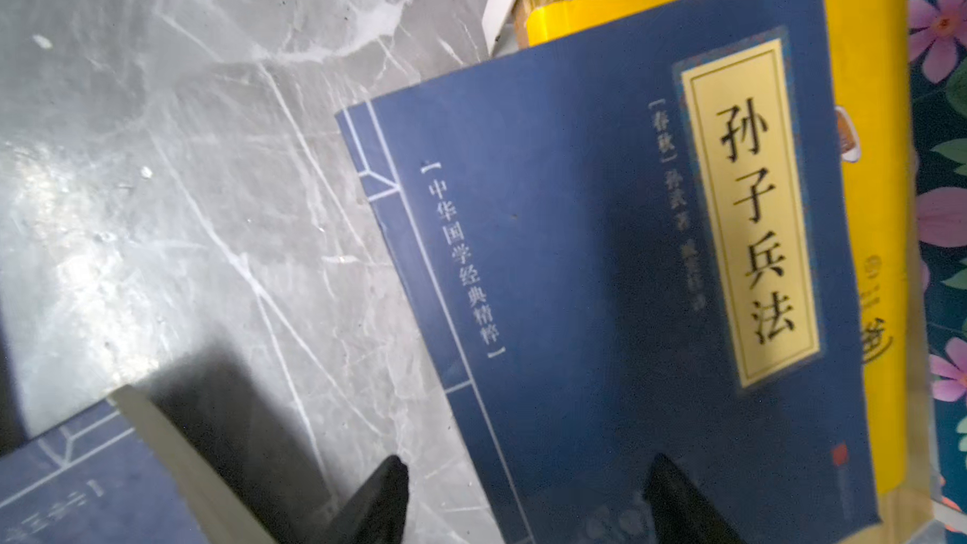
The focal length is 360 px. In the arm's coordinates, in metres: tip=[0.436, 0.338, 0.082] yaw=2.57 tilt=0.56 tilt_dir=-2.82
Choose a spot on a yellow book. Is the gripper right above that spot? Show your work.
Yellow book: at (876, 179)
Going straight down, the gripper lands at: (463, 391)
Offset right in the picture ≈ 0.140 m
Offset up in the picture ≈ 0.082 m
Picture right, in the arm's axes = (cos(yaw), sin(yaw)) = (cos(2.57), sin(2.57)) = (-0.841, 0.541)
Picture up, in the arm's axes = (-sin(yaw), cos(yaw)) = (-0.541, -0.841)
Move = offset right · picture right + offset up · picture up = 0.140 · (-0.841, 0.541) + 0.082 · (-0.541, -0.841) = (-0.162, 0.007) m
Target = tip + move = (0.436, 0.338) + (-0.162, 0.007) = (0.274, 0.345) m
Distance to move = √((-0.162)² + 0.007²) = 0.162 m
Lined up (within 0.02 m)? 0.162 ≥ 0.02, so no
